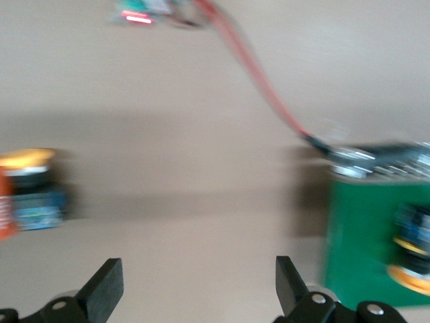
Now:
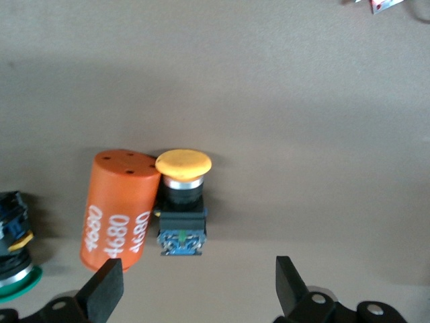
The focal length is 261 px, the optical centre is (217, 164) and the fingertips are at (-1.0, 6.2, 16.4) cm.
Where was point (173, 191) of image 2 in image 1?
[16, 178]
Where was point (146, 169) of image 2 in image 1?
out of view
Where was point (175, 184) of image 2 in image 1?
[16, 172]
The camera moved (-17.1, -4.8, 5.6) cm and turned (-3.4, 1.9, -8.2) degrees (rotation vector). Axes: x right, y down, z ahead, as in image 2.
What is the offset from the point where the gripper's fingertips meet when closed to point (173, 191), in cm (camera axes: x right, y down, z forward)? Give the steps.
In image 1: (16, 178)
Lens distortion: small
With the camera's turn undone = (16, 178) rotated by (3.4, -1.9, 8.2) degrees = (3, 132)
Parallax in x = 3 - 173 = -170 px
Pixels from centre = 3 - 217 = -214 px
Depth = (focal length × move right - pixels from centre × move ahead) / parallax = (261 × (-17.1) - (-214) × 5.6) / (-170) = (-4463.1 - (-1198.4)) / (-170) = -3264.7 / (-170) = 19.2 cm
Right of the camera = (x - centre x) × depth / focal length = (173 - 217) × 19.2 / 261 = -3.2 cm
Down from the camera = (y - centre y) × depth / focal length = (191 - 164) × 19.2 / 261 = 2.0 cm
From the fingertips = (right, down, depth) - fingertips = (-3.2, 2.0, 19.2) - (-1.0, 6.2, 16.4) = (-2.2, -4.2, 2.8) cm
Would closing now pinch that exact spot? no
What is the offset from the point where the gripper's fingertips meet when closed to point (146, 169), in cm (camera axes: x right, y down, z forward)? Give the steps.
In image 1: out of view, so can't triangulate
Depth by eye ≈ 17.7 cm
Right of the camera = (x - centre x) × depth / focal length = (146 - 217) × 17.7 / 261 = -4.8 cm
Down from the camera = (y - centre y) × depth / focal length = (169 - 164) × 17.7 / 261 = 0.3 cm
From the fingertips = (right, down, depth) - fingertips = (-4.8, 0.3, 17.7) - (-1.0, 6.2, 16.4) = (-3.8, -5.9, 1.3) cm
Would closing now pinch that exact spot? no
